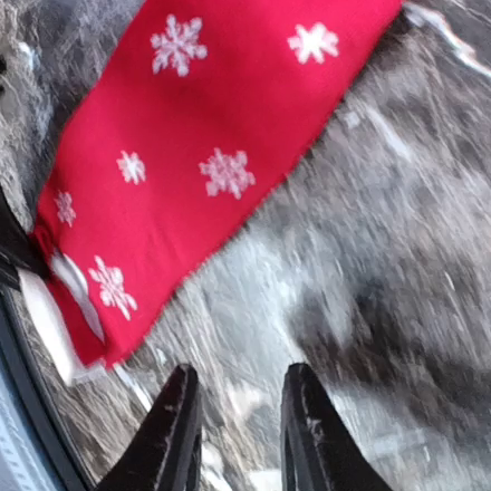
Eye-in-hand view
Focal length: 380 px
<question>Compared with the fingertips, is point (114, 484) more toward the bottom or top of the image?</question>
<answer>Bottom.</answer>
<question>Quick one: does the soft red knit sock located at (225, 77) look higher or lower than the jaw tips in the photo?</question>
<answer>Higher.</answer>
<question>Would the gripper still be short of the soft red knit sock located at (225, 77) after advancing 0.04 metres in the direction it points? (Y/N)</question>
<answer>Y.</answer>
